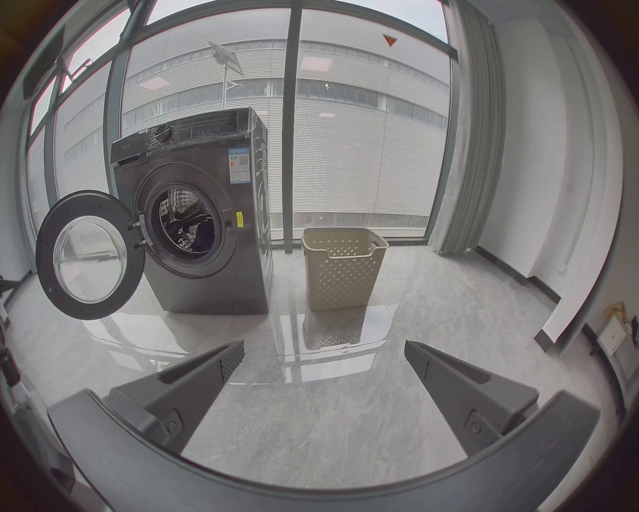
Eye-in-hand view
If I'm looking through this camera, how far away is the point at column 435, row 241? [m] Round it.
approximately 1.50 meters
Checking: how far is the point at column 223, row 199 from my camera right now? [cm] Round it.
approximately 51 centimeters
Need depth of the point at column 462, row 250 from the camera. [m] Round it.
approximately 1.51 meters
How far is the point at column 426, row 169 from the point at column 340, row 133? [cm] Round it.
approximately 89 centimeters
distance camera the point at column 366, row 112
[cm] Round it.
approximately 101 centimeters
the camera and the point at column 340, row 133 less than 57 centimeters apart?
no
